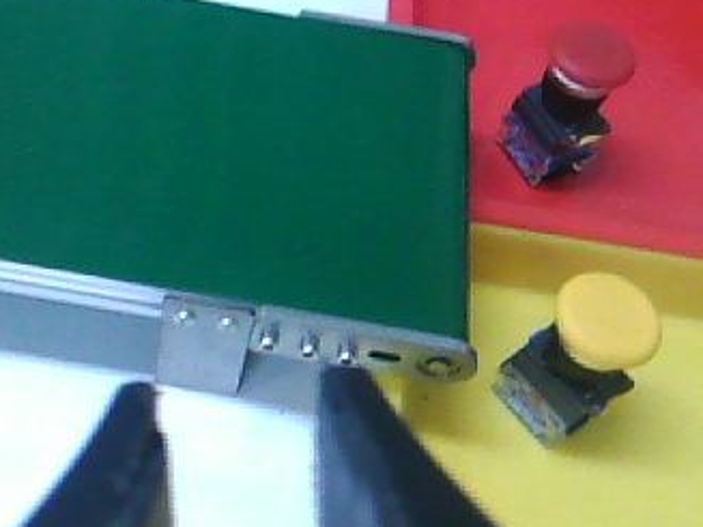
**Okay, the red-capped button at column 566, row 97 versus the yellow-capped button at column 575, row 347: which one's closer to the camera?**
The yellow-capped button.

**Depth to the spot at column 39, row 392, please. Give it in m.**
Around 0.418 m.

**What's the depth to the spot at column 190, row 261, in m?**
Around 0.381 m.

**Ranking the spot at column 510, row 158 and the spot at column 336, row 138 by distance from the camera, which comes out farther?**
The spot at column 510, row 158.

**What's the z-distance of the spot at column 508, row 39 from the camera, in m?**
Around 0.567 m.

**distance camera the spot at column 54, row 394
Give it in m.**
Around 0.419 m.

